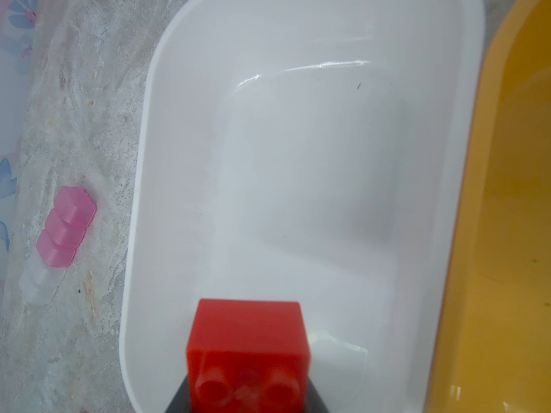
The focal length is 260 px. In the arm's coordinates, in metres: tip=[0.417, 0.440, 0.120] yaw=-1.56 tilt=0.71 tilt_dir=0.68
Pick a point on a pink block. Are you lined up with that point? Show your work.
Pink block: at (66, 226)
Spot straight below the gripper: (243, 386)
Error right in the picture ~ -0.256 m
Error up in the picture ~ 0.075 m
Picture right, in the arm's axes = (cos(yaw), sin(yaw)) = (cos(-1.56), sin(-1.56)) = (0.011, -1.000)
Picture up, in the arm's axes = (-sin(yaw), cos(yaw)) = (1.000, 0.011)
Move = error right * picture right + error up * picture up = -0.256 * (0.011, -1.000) + 0.075 * (1.000, 0.011) = (0.072, 0.257) m
New position = tip + move = (0.417, 0.440) + (0.072, 0.257) = (0.489, 0.697) m
Distance to move = sqrt(0.072**2 + 0.257**2) = 0.267 m
Lined up (within 0.02 m)? 0.267 >= 0.02, so no
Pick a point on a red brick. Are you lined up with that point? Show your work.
Red brick: at (247, 346)
Spot straight below the gripper: (243, 386)
Error right in the picture ~ 0.014 m
Error up in the picture ~ 0.022 m
Picture right, in the arm's axes = (cos(yaw), sin(yaw)) = (cos(-1.56), sin(-1.56)) = (0.011, -1.000)
Picture up, in the arm's axes = (-sin(yaw), cos(yaw)) = (1.000, 0.011)
Move = error right * picture right + error up * picture up = 0.014 * (0.011, -1.000) + 0.022 * (1.000, 0.011) = (0.022, -0.014) m
New position = tip + move = (0.417, 0.440) + (0.022, -0.014) = (0.439, 0.426) m
Distance to move = sqrt(0.022**2 + (-0.014)**2) = 0.026 m
Lined up (within 0.02 m)? 0.026 >= 0.02, so no
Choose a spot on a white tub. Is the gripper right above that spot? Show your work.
White tub: at (297, 162)
Spot straight below the gripper: (243, 386)
Error right in the picture ~ -0.005 m (measured in the arm's xy plane; from this camera angle, the point appears right of the landing spot)
Error up in the picture ~ 0.103 m
Picture right, in the arm's axes = (cos(yaw), sin(yaw)) = (cos(-1.56), sin(-1.56)) = (0.011, -1.000)
Picture up, in the arm's axes = (-sin(yaw), cos(yaw)) = (1.000, 0.011)
Move = error right * picture right + error up * picture up = -0.005 * (0.011, -1.000) + 0.103 * (1.000, 0.011) = (0.103, 0.006) m
New position = tip + move = (0.417, 0.440) + (0.103, 0.006) = (0.520, 0.446) m
Distance to move = sqrt(0.103**2 + 0.006**2) = 0.103 m
Lined up (within 0.02 m)? 0.103 >= 0.02, so no
